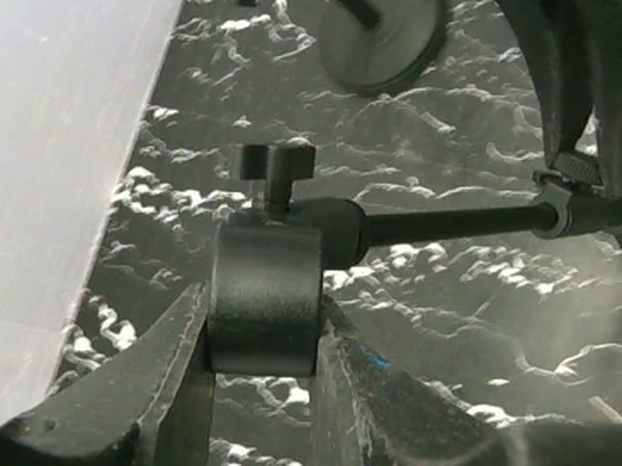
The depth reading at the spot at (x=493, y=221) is 10 in.
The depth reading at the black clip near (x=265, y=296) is 5 in.
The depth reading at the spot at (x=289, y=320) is 5 in.
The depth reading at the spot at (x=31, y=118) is 23 in.
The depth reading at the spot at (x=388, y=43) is 20 in.
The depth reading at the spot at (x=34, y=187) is 23 in.
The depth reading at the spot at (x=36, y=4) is 22 in.
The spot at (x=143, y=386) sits 3 in from the camera.
